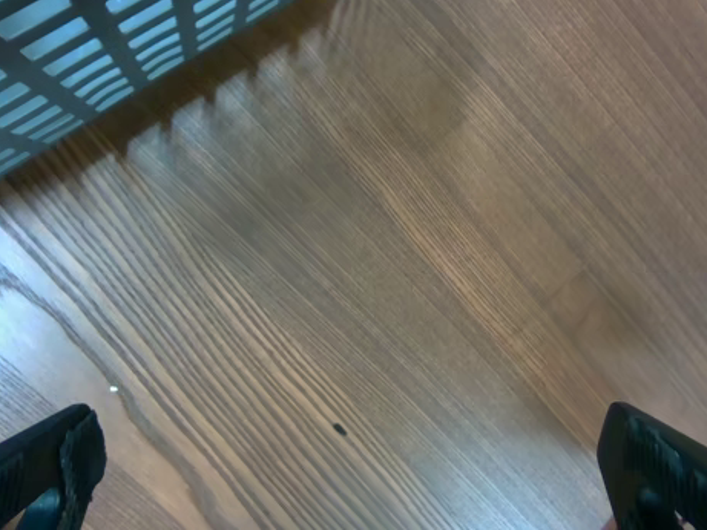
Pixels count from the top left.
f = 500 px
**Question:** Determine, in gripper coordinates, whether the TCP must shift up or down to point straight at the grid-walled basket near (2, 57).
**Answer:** Up.

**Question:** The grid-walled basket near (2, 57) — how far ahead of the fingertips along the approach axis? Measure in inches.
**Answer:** About 4.8 inches.

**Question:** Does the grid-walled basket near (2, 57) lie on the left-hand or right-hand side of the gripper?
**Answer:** Left.

